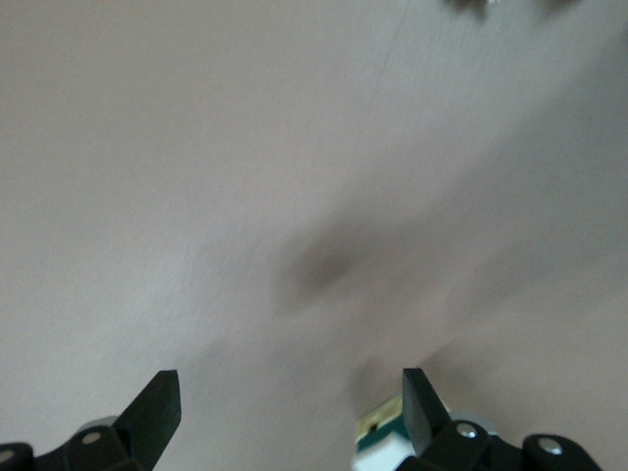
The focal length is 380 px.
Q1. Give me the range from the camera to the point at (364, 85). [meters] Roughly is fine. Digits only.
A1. 0.17

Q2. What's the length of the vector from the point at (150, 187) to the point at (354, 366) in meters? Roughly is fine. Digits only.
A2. 0.14

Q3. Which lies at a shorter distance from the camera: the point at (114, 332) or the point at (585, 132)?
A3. point at (585, 132)

